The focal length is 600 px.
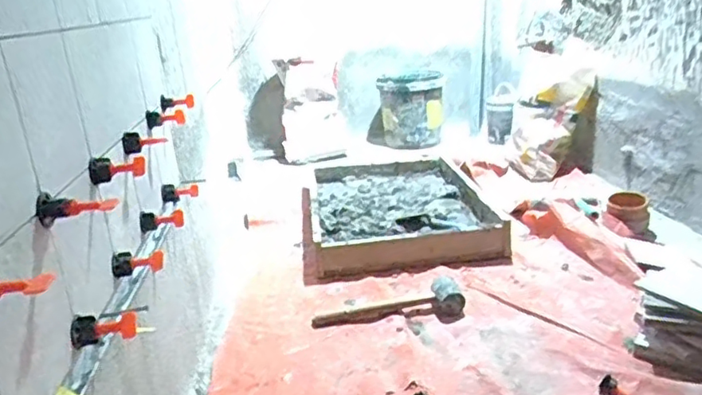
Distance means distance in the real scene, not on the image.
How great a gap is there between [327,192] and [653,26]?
3.754 ft

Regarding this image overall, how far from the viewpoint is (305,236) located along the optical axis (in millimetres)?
1870

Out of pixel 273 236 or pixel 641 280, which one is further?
pixel 273 236

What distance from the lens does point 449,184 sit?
2053 millimetres

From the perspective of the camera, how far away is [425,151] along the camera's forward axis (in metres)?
2.737

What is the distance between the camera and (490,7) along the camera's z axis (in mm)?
2764

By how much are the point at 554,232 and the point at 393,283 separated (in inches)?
19.43

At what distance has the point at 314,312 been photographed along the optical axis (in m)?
1.400

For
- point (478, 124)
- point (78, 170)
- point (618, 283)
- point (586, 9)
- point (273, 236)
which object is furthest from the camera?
point (478, 124)

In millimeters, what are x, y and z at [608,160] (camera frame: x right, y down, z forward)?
(863, -124, 2012)

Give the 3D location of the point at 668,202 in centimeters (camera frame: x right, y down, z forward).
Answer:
(92.0, 1.5, 174.0)

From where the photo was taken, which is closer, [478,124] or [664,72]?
[664,72]

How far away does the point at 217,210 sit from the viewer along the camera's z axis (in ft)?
6.894

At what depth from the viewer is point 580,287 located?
1.426 m

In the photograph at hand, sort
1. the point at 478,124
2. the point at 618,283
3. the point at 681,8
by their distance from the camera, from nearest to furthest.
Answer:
the point at 618,283 < the point at 681,8 < the point at 478,124

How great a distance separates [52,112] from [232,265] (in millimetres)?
1115

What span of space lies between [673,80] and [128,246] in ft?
4.850

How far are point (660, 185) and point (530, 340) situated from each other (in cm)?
83.2

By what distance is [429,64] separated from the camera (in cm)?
285.6

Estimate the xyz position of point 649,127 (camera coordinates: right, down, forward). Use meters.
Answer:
(0.886, -0.207, 1.784)

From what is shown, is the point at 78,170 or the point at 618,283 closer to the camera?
the point at 78,170

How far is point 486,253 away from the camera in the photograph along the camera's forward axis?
5.244ft

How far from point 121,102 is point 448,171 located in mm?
1483
